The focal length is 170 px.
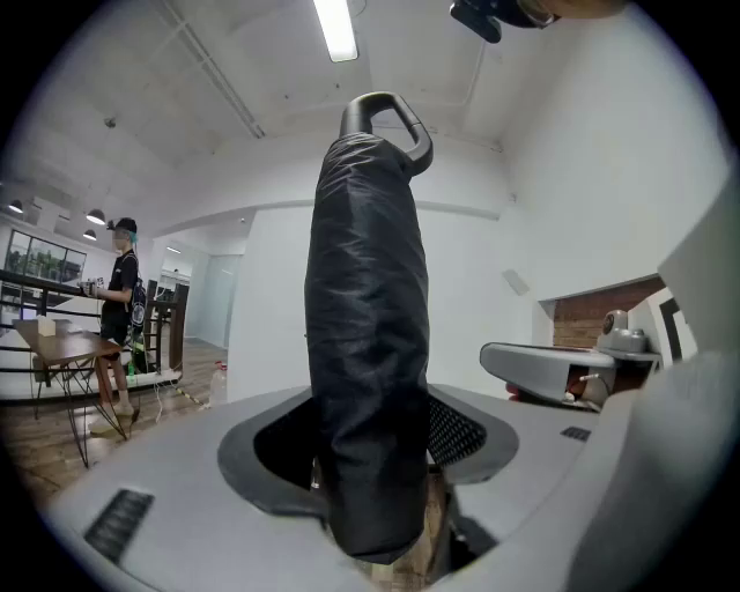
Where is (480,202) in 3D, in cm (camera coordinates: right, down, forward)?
(101.4, -86.1, 134.0)

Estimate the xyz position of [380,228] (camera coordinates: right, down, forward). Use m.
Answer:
(0.005, -0.034, 0.084)

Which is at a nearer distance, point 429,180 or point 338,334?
point 338,334

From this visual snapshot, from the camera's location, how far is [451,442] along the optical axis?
0.07 meters

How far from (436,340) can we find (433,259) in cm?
63.9

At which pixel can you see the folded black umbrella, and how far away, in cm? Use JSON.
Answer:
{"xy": [363, 346], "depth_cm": 7.4}

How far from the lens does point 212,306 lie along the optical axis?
10.076 feet

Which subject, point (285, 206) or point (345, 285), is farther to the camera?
point (285, 206)

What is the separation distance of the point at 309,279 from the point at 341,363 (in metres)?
0.05

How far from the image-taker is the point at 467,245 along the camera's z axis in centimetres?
133.8

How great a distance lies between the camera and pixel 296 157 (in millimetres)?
1745

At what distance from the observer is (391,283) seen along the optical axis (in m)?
0.08

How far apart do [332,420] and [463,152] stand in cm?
242.3

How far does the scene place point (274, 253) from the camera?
5.104ft

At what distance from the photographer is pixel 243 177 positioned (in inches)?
72.45

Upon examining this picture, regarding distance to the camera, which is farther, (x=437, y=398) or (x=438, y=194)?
(x=438, y=194)

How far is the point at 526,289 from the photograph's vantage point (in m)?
1.11

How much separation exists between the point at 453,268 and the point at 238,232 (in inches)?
157.06
